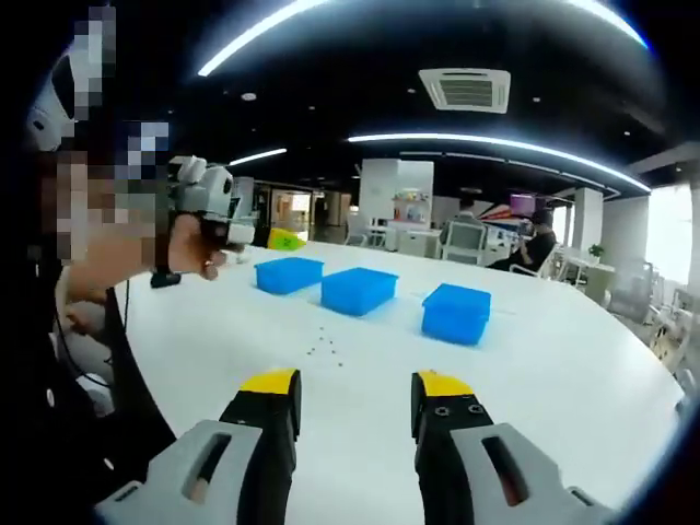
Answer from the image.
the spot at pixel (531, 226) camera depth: 2.5 metres
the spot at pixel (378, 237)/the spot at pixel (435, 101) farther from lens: the spot at pixel (378, 237)
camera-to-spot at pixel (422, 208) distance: 4.0 metres
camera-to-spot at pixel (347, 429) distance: 0.2 metres
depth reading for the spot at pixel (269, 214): 4.5 metres
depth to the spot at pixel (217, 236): 0.2 metres
